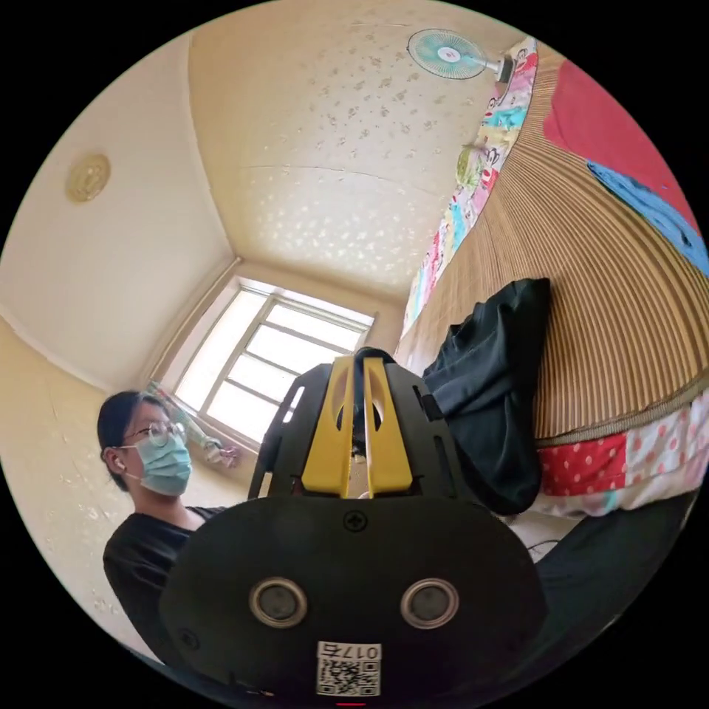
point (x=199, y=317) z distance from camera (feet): 8.2
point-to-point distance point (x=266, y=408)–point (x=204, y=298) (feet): 6.4
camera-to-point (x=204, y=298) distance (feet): 8.5
